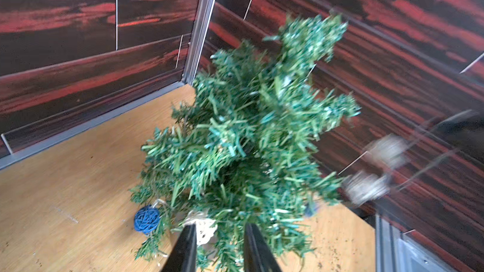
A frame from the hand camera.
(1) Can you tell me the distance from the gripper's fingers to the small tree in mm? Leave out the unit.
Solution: 114
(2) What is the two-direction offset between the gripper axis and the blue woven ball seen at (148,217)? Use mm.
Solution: left 84; down 119
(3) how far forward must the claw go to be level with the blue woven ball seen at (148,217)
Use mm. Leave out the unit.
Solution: 104
